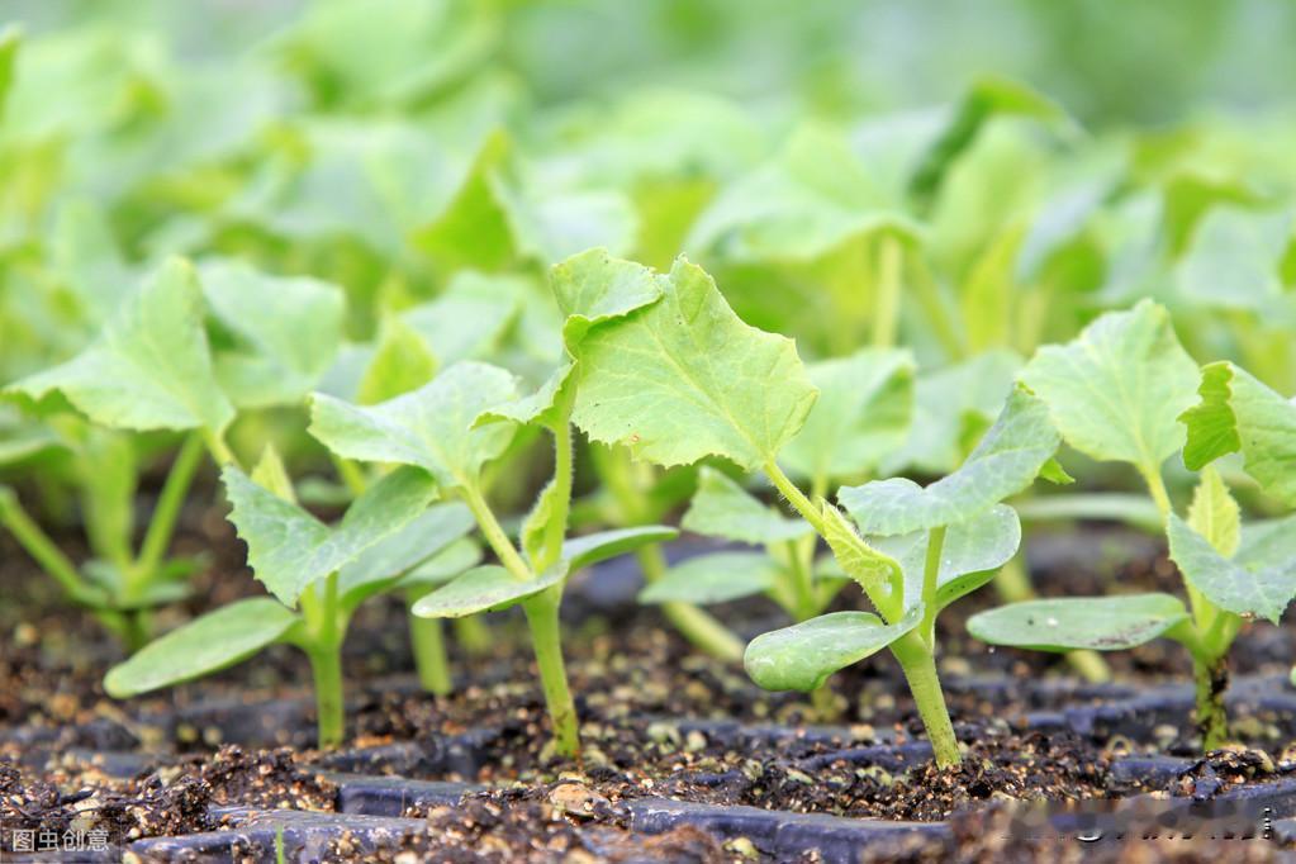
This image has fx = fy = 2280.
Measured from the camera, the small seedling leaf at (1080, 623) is 17.7 in away.
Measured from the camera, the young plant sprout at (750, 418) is 16.8 in away.
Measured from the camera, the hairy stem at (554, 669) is 18.7 in away.
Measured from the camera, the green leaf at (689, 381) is 16.8 in away.
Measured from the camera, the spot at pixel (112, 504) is 23.7 in away.
